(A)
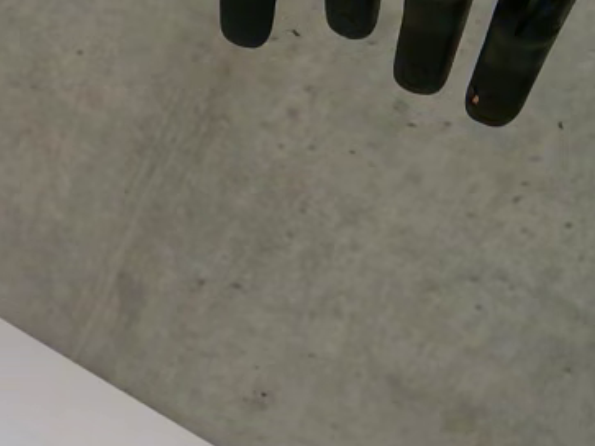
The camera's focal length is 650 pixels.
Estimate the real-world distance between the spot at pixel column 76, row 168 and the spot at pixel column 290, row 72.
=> about 10.2 inches
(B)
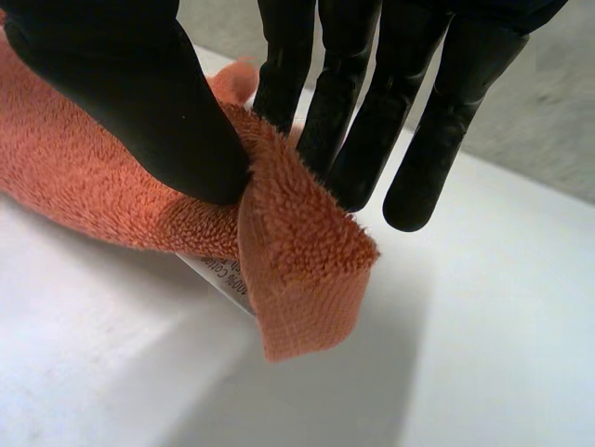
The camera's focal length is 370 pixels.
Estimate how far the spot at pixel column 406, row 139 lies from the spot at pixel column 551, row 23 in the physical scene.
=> about 9.0 inches
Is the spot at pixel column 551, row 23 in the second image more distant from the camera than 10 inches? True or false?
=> true
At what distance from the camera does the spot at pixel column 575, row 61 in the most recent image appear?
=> about 18.9 inches
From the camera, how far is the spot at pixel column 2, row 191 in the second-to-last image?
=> about 28.4 inches
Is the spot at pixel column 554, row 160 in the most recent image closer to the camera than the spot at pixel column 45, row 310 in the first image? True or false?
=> true
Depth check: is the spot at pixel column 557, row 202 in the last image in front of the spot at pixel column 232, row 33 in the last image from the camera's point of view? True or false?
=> true
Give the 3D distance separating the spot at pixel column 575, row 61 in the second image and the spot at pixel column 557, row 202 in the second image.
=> about 7.3 inches
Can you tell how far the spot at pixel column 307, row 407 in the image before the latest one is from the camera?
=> about 26.4 inches
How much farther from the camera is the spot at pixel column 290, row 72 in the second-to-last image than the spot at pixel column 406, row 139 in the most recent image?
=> 4.2 inches
